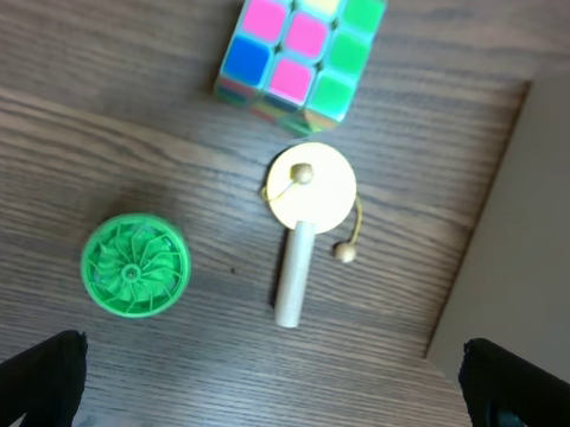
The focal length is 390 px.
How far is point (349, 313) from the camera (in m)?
0.235
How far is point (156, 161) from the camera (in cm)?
20.5
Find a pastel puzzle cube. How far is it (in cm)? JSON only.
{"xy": [301, 57], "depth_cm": 15.6}
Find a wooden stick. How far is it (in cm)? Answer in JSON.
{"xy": [308, 202], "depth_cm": 21.1}
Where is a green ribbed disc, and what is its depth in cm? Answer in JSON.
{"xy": [135, 265], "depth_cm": 17.7}
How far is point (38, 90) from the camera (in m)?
0.191
